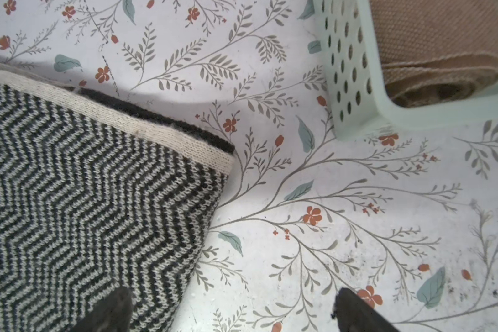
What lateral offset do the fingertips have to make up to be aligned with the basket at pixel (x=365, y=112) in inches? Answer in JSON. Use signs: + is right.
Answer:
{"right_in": 3.1}
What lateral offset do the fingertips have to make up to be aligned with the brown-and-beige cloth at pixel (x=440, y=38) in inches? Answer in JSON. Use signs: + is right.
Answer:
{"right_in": 4.3}
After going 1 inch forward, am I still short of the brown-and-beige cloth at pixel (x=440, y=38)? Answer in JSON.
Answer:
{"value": true}
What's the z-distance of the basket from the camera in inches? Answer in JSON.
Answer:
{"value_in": 5.0}
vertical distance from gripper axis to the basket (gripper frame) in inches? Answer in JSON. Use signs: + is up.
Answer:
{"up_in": 2.6}
